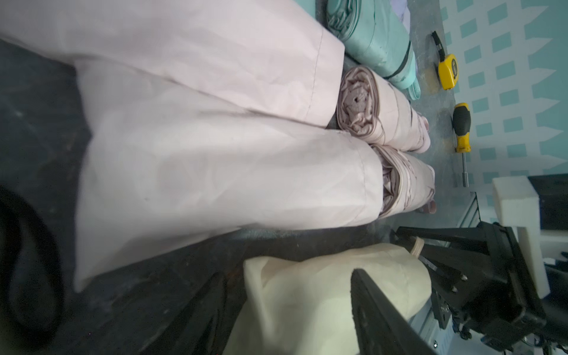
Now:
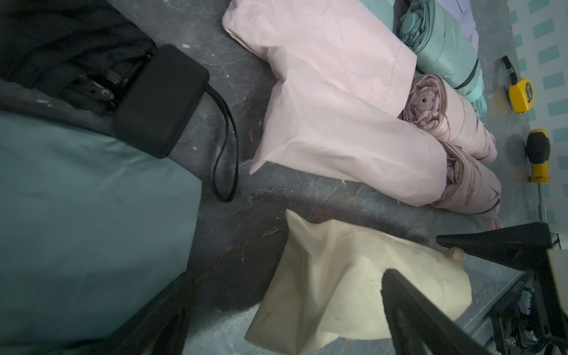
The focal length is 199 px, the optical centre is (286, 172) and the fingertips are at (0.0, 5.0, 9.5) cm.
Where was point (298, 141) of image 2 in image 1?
[146, 235]
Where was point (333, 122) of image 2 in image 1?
[216, 181]
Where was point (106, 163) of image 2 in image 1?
out of view
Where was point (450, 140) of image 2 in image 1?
[386, 142]
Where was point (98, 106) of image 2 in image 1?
out of view
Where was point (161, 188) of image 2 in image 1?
out of view
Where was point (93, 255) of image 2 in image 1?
out of view
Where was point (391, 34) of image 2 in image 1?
[310, 19]
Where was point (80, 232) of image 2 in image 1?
out of view
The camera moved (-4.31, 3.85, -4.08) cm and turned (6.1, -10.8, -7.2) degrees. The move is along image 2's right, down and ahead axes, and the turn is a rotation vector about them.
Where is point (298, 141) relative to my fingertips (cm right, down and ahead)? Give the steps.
Same point in image 1: (146, 235)
Lens distortion: small
Corrected for the turn = (146, 235) rotated by (-6.1, 10.8, 7.2) degrees = (185, 236)
Disparity in x = 185 − 298 = -113 px
Pixels from centre = 185 − 286 = -101 px
Depth = (focal length × move right − pixels from centre × move ahead) / disparity = (199 × (-4.31) − (-101) × (-4.08)) / (-113) = (-857.69 − 412.08) / (-113) = -1269.77 / (-113) = 11.2 cm
Right of the camera ≈ 0.6 cm
Down from the camera ≈ -1.6 cm
From the fingertips = (right, down, depth) − fingertips = (0.6, -1.6, 11.2) − (0.0, 5.0, 9.5) = (0.6, -6.6, 1.7) cm
Between the fingers? no
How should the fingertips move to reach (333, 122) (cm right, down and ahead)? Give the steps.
Same point in image 1: (216, 181)
Lens distortion: small
Corrected for the turn = (216, 181) rotated by (-6.1, 10.8, 7.2) degrees = (254, 195)
Disparity in x = 254 − 333 = -79 px
Pixels from centre = 254 − 286 = -32 px
Depth = (focal length × move right − pixels from centre × move ahead) / disparity = (199 × (-4.31) − (-32) × (-4.08)) / (-79) = (-857.69 − 130.56) / (-79) = -988.25 / (-79) = 12.5 cm
Right of the camera ≈ 3.0 cm
Down from the camera ≈ -2.9 cm
From the fingertips = (right, down, depth) − fingertips = (3.0, -2.9, 12.5) − (0.0, 5.0, 9.5) = (3.0, -7.9, 3.0) cm
Between the fingers? no
